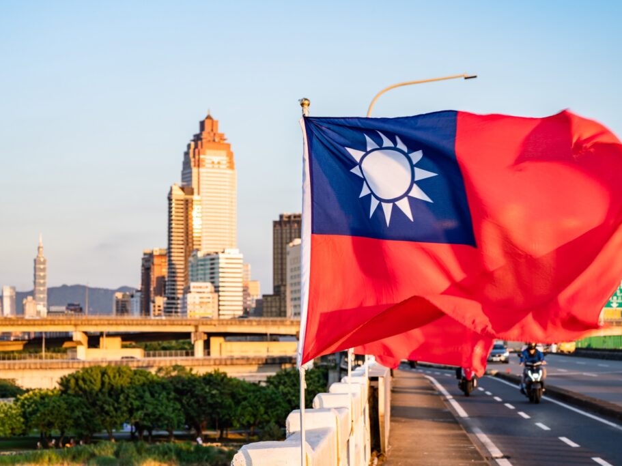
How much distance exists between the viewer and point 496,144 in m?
7.65

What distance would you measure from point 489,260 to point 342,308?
48.5 inches

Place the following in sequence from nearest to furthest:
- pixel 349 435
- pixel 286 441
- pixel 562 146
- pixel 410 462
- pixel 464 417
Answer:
pixel 286 441
pixel 562 146
pixel 349 435
pixel 410 462
pixel 464 417

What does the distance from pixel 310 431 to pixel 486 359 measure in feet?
11.5

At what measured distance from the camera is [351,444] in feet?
31.6

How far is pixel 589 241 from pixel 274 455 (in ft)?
10.6

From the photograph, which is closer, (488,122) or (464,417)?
(488,122)

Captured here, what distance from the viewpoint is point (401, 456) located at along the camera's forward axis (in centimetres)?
1511

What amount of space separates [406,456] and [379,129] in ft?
28.7

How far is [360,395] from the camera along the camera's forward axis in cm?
1219

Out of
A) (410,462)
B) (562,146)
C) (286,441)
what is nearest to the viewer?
(286,441)

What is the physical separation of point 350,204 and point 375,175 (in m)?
0.33

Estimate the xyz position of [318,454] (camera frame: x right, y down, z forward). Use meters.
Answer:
(0.05, 1.52, 6.35)

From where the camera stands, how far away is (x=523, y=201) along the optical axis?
7396 mm

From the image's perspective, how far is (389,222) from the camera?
295 inches

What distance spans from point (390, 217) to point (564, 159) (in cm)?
149

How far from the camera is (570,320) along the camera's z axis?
702cm

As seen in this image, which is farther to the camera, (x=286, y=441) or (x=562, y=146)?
(x=562, y=146)

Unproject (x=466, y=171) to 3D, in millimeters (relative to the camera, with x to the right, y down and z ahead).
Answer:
(1277, -504, 7551)

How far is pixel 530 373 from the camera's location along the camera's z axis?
26398mm

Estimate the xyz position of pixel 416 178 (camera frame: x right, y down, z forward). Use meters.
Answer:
(0.88, -0.46, 7.67)

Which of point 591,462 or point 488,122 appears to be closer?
point 488,122

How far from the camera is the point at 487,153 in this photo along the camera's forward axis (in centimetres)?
761
